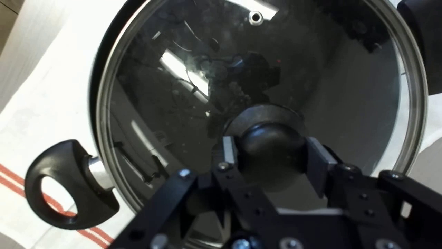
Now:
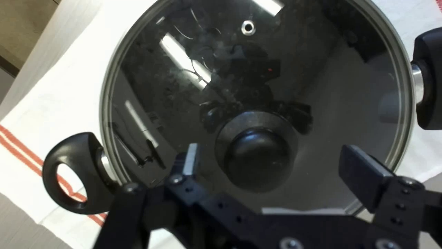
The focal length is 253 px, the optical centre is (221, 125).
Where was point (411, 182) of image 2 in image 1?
on the gripper
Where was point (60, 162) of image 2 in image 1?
[43, 174]
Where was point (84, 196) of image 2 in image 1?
[75, 212]
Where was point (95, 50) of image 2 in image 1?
[67, 53]
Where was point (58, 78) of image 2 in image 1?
[31, 88]
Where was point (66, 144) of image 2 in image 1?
[48, 155]
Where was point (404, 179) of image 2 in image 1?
on the gripper
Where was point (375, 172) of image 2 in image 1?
on the gripper
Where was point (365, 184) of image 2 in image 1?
on the gripper
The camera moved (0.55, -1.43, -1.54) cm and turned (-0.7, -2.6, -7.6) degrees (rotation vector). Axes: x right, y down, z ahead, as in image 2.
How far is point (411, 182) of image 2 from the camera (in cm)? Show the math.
Match in image 1: it moves with the camera, so can't triangulate
Depth by eye ≈ 11.4 cm
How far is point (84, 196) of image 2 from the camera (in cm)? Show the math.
Match in image 1: (75, 212)
Lens distortion: small
With the camera's turn undone = (75, 212) rotated by (0.7, 2.6, 7.6) degrees = (81, 188)
Disparity in y = 188 - 196 = -8 px, too small to triangulate
Depth by eye ≈ 37.5 cm
